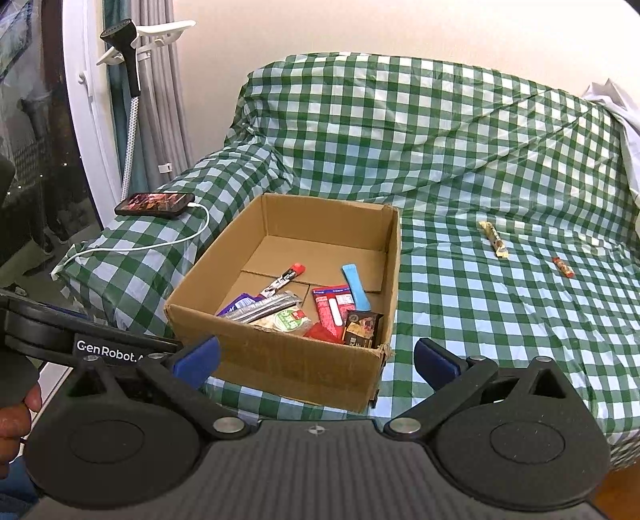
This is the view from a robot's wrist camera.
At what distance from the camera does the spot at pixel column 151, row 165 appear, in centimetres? 86.6
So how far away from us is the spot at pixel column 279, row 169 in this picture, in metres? 0.815
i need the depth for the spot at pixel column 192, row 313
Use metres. 0.332
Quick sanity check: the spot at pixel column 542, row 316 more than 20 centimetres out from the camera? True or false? True.
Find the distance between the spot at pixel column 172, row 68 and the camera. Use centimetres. 85.7
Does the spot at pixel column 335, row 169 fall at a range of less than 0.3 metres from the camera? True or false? False.
